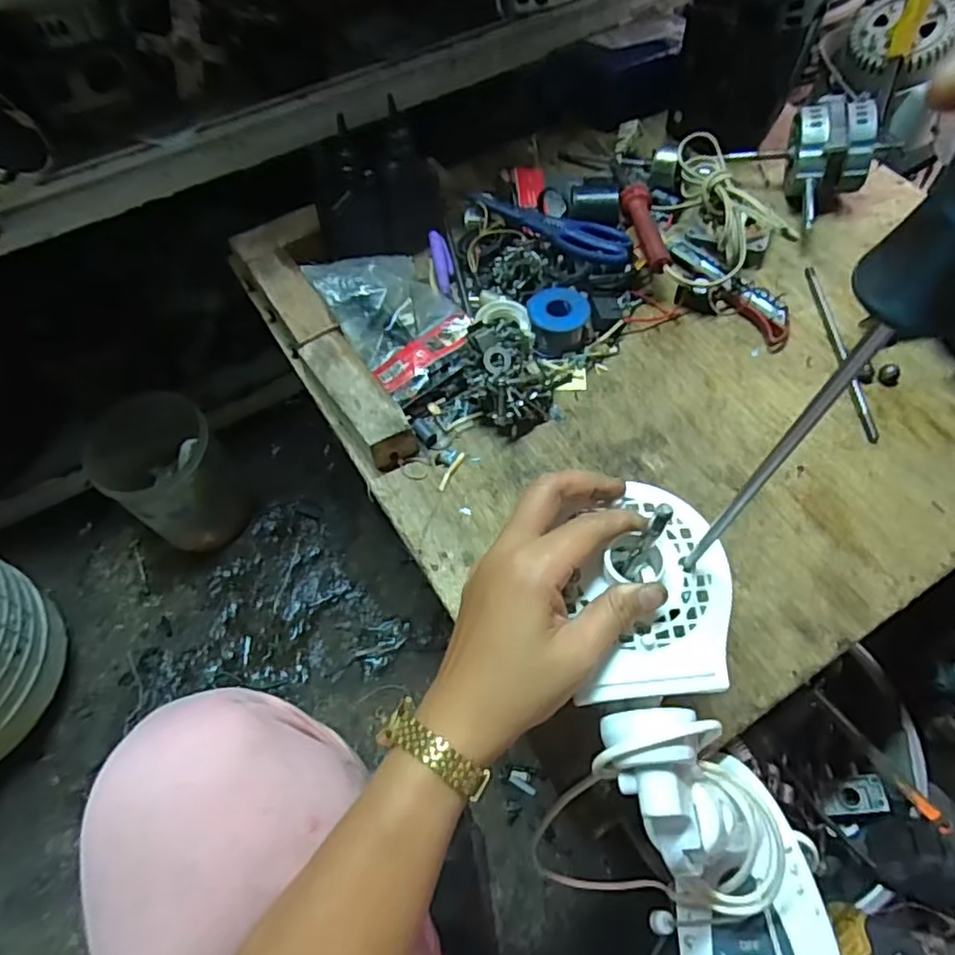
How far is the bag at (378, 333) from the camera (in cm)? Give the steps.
Edges: (302, 266), (417, 389)
True size: about 15.1 cm
Apparent size = sqrt((417 - 302)^2 + (389 - 266)^2) = 168 px
Focal length: about 630 px
Distance = focal length * true size / apparent size = 630 * 15.1 / 168 = 56.6 cm
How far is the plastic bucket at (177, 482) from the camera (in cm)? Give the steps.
Edges: (117, 403), (214, 550)
True size: about 22.3 cm
Apparent size = sqrt((214 - 117)^2 + (550 - 403)^2) = 176 px
Distance = focal length * true size / apparent size = 630 * 22.3 / 176 = 79.8 cm
